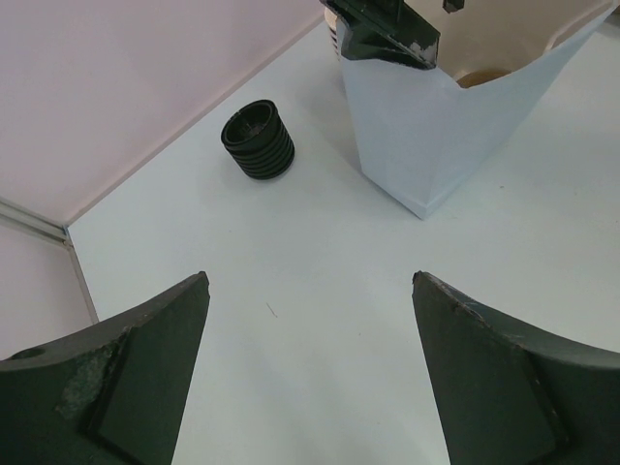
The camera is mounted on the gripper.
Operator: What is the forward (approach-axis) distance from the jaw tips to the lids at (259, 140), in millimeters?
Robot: 337 mm
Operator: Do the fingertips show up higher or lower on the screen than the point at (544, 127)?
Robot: Lower
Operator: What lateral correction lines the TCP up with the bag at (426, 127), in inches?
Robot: 3.8 in to the right
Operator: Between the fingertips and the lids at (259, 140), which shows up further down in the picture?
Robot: The fingertips
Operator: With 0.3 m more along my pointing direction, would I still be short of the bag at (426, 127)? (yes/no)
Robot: No
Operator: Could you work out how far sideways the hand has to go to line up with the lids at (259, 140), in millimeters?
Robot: 69 mm to the left
